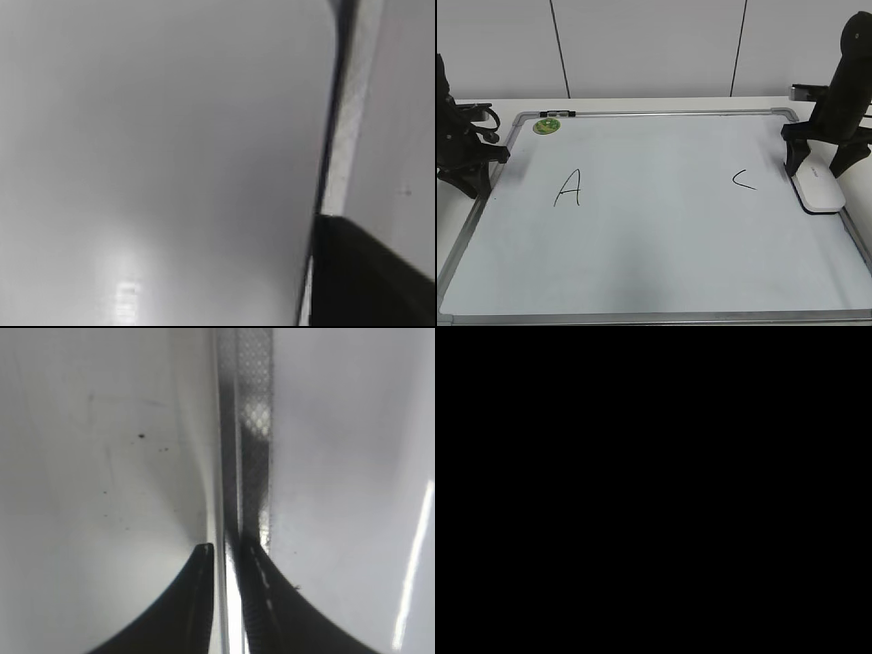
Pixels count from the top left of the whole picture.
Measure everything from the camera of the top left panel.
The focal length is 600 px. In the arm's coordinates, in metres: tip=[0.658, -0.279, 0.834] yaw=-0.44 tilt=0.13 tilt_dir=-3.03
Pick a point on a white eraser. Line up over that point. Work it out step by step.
White eraser: pixel (135, 182)
Going straight down, the gripper lands at: (131, 261)
Offset right in the image ~ 0.001 m
Offset up in the image ~ 0.024 m
Image right, in the arm's axes = (cos(yaw), sin(yaw)) = (cos(-0.44), sin(-0.44)) = (0.905, -0.426)
Image up, in the arm's axes = (-sin(yaw), cos(yaw)) = (0.426, 0.905)
Move = offset right * image right + offset up * image up = 0.001 * (0.905, -0.426) + 0.024 * (0.426, 0.905) = (0.011, 0.021) m
Goal = tip + move = (0.658, -0.279) + (0.011, 0.021) = (0.669, -0.258) m
Length of the move = sqrt(0.011**2 + 0.021**2) = 0.024 m
Already lined up (within 0.02 m)? 0.024 >= 0.02, so no
